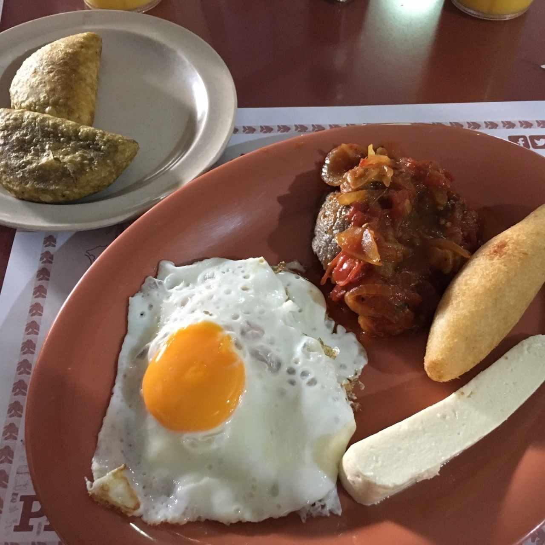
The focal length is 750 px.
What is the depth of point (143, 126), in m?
0.417
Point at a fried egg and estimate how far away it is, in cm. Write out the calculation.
Location: (227, 397)
Endpoints: (157, 521), (295, 275)
Apparent size = √((295 - 157)² + (521 - 275)²) = 282 px
True size ≈ 11.6 cm
Distance = focal length · true size / apparent size = 750 · 11.6 / 282 = 30.9 cm
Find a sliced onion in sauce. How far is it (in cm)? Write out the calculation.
Location: (359, 244)
Endpoints: (342, 231), (381, 262)
Apparent size = √((381 - 342)² + (262 - 231)²) = 50 px
True size ≈ 2.2 cm
Distance = focal length · true size / apparent size = 750 · 2.2 / 50 = 33.0 cm
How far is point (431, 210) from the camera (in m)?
0.347
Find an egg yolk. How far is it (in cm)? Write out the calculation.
Location: (194, 379)
Endpoints: (169, 428), (220, 327)
Apparent size = √((220 - 169)² + (428 - 327)²) = 113 px
True size ≈ 4.7 cm
Distance = focal length · true size / apparent size = 750 · 4.7 / 113 = 31.2 cm
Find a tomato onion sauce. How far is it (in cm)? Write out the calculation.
Location: (395, 237)
Endpoints: (383, 149), (402, 332)
Apparent size = √((402 - 383)² + (332 - 149)²) = 184 px
True size ≈ 8.3 cm
Distance = focal length · true size / apparent size = 750 · 8.3 / 184 = 33.8 cm
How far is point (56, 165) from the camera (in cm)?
36.7
